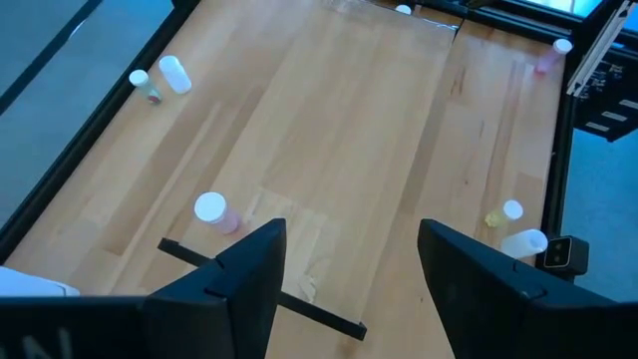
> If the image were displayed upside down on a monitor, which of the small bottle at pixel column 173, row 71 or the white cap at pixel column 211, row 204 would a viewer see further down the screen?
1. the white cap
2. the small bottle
2
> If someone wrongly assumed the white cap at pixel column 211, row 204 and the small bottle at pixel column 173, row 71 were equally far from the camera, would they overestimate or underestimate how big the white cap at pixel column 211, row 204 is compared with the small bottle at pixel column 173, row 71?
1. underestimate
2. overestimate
2
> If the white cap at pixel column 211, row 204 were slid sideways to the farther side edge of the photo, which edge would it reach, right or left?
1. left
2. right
2
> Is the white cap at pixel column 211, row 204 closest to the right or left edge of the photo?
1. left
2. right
1
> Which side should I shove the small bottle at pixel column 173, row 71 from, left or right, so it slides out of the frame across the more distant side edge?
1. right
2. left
2
